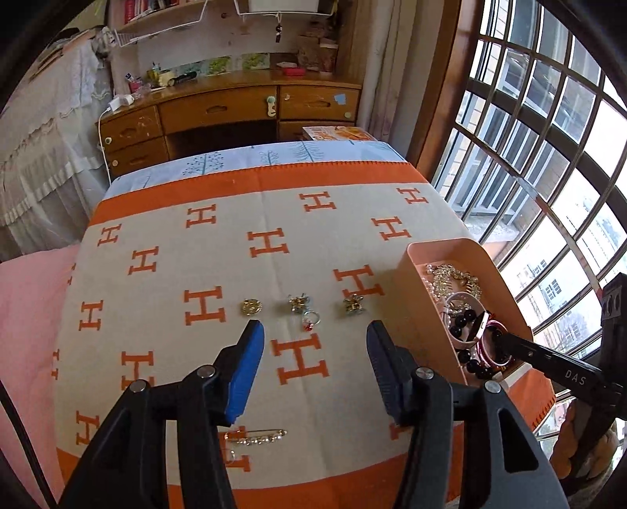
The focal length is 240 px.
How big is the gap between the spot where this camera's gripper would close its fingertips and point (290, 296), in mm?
126

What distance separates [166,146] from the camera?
2.672ft

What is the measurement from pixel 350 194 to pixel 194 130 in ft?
2.850

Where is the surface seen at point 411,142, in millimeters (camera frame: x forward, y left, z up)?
(815, -398, 492)

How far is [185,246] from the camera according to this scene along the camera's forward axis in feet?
0.938

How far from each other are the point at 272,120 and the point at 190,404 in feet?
3.429

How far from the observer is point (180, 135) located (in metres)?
0.832

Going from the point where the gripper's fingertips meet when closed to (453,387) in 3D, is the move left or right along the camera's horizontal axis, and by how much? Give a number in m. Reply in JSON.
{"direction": "right", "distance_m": 0.051}

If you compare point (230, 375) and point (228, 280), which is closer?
point (230, 375)

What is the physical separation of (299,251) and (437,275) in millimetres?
176

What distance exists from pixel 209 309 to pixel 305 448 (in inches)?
6.62

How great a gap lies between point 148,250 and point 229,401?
0.297 m

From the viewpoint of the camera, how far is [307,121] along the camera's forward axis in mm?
887

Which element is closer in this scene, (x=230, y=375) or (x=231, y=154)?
(x=230, y=375)

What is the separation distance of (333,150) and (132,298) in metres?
0.456

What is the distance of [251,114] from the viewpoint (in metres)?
0.815

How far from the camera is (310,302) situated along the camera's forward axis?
0.253m

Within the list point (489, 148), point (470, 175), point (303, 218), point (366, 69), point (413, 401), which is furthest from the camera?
point (470, 175)

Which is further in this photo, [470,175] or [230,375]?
[470,175]

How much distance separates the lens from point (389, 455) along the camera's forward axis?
0.521 feet

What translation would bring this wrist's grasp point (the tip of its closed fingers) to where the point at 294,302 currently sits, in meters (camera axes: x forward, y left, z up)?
(0.106, 0.017, -0.001)

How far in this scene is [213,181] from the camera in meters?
0.377

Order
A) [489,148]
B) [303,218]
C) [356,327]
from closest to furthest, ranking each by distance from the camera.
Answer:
[356,327]
[303,218]
[489,148]

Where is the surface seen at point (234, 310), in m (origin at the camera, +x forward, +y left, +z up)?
(0.240, 0.081, -0.047)

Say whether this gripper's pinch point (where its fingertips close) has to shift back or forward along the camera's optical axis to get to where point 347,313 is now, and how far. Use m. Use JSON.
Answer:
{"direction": "forward", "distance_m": 0.116}

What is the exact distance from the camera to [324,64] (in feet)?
2.726

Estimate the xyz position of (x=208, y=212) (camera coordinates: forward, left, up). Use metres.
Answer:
(0.327, 0.153, 0.078)
